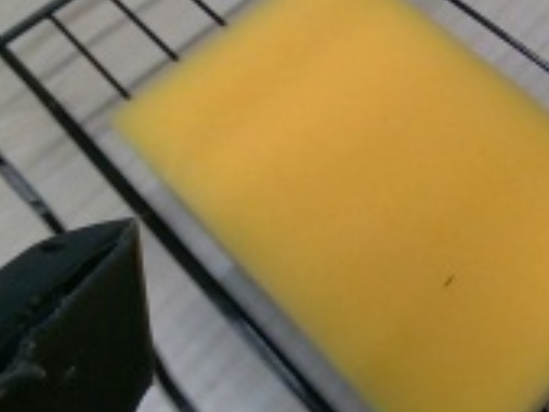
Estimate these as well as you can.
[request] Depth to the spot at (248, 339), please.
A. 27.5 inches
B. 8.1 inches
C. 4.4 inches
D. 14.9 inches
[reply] B
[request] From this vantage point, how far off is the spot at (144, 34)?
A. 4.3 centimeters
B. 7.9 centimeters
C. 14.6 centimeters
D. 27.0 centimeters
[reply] D
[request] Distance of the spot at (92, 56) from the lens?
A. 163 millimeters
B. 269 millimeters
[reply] B
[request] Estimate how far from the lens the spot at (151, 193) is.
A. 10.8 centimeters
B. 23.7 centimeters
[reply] B
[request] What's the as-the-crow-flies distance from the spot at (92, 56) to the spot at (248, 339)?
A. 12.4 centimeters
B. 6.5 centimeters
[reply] A
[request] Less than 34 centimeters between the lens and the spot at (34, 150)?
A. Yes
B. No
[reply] A
